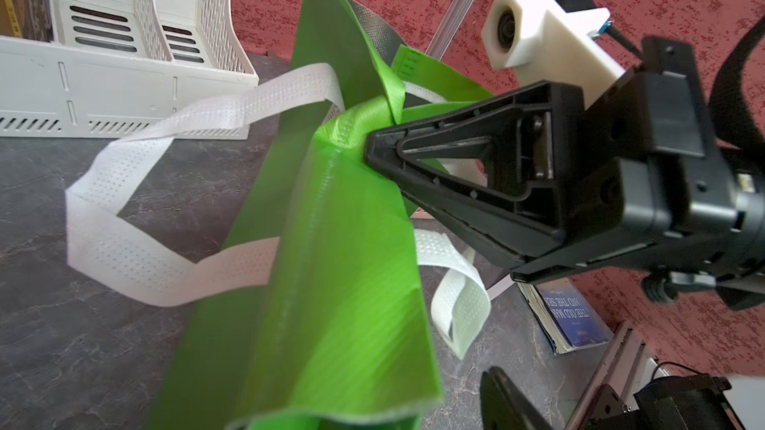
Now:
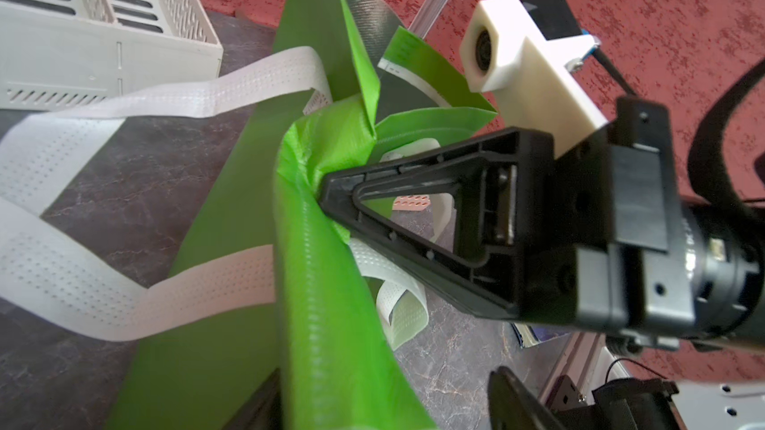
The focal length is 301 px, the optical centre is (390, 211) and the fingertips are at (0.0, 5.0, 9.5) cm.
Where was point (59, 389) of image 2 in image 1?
[124, 366]
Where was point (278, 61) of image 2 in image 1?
[298, 76]
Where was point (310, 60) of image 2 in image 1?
[326, 74]
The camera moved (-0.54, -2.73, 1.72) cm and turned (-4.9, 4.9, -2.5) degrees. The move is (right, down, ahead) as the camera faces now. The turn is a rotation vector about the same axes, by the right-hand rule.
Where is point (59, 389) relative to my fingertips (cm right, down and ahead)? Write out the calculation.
In image 1: (124, 366)
Lens distortion: small
Without the rotation = (124, 366) rotated by (4.9, -4.9, 2.5) degrees = (80, 334)
Parallax in y = 334 − 389 = -55 px
Pixels from centre = 334 − 211 = 123 px
Depth = (focal length × move down − pixels from centre × move ahead) ÷ parallax = (301 × (-2.73) − 123 × 1.72) ÷ (-55) = (-821.73 − 211.56) ÷ (-55) = -1033.29 ÷ (-55) = 18.8 cm
Right of the camera ≈ -20.7 cm
Down from the camera ≈ 10.5 cm
Offset = (right, down, depth) − fingertips = (-20.7, 10.5, 18.8) − (0.0, 5.0, 9.5) = (-20.7, 5.5, 9.3) cm
Would the fingertips close on that exact spot? no
